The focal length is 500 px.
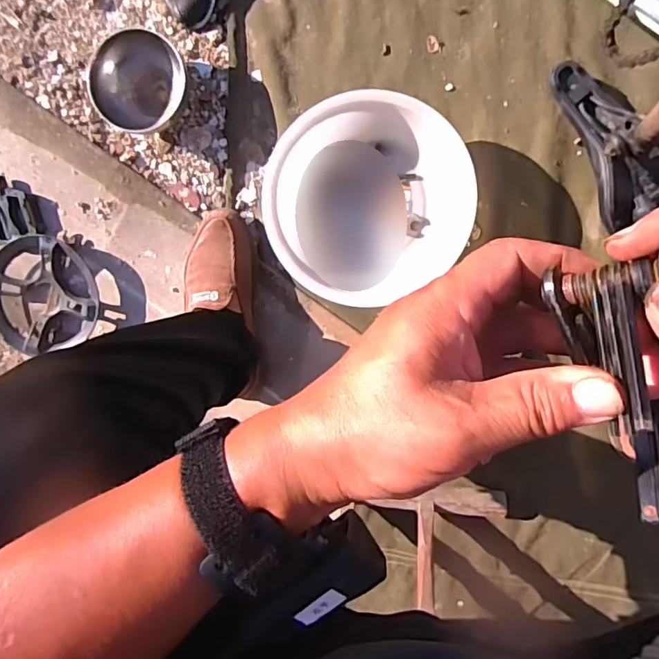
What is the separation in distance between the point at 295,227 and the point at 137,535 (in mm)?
476

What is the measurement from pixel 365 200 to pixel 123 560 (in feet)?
1.748

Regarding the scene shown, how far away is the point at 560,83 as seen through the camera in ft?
1.962

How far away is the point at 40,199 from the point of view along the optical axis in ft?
2.378

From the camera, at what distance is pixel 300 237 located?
637 millimetres

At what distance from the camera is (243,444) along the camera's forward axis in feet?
0.707

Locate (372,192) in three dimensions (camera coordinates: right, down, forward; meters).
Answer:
(0.057, -0.182, 0.652)

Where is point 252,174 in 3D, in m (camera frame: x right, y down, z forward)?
(-0.107, -0.221, 0.700)

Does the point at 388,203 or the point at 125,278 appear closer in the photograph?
the point at 388,203

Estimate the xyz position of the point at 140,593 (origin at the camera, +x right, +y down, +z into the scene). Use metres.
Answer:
(-0.075, 0.104, 0.206)

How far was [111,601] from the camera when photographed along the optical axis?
0.675ft

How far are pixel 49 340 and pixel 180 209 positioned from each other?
285 millimetres

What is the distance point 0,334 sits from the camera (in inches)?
31.17

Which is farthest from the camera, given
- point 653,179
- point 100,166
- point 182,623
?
point 100,166

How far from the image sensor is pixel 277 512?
208 millimetres

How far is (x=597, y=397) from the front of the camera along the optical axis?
0.175m

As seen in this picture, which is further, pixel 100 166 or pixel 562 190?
pixel 100 166

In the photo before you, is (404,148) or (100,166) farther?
(100,166)

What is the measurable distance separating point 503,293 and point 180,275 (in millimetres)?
608

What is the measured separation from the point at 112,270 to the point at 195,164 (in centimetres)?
20.1

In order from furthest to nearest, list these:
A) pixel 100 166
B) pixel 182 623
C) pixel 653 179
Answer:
pixel 100 166 > pixel 653 179 > pixel 182 623

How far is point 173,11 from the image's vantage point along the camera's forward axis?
0.646 metres

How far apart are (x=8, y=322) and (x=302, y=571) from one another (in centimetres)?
72.4
